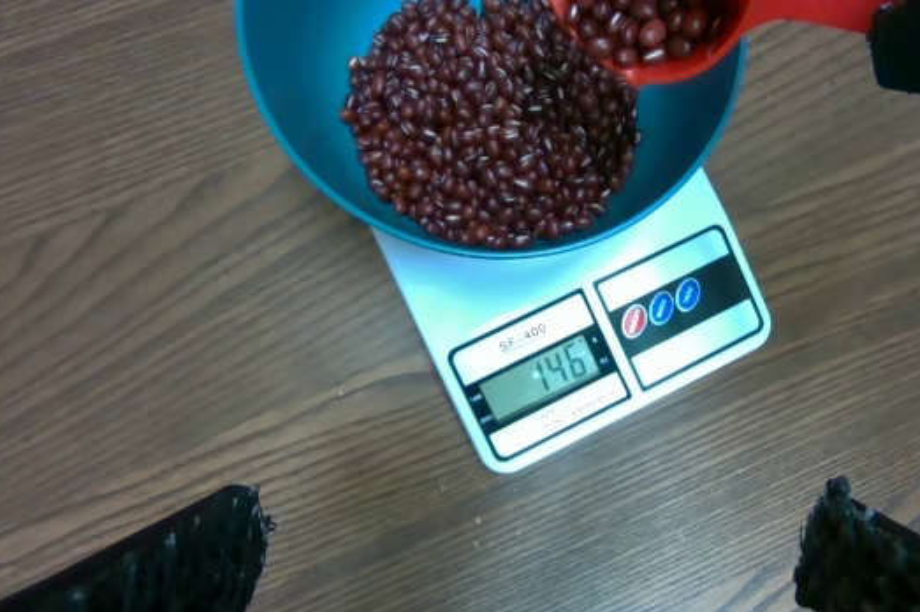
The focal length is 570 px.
the blue bowl distance to camera: 0.21 m
farther from viewpoint the orange-red scoop vs the display: the display
the display estimated length: 0.05 m
breadth of the display: 0.02 m
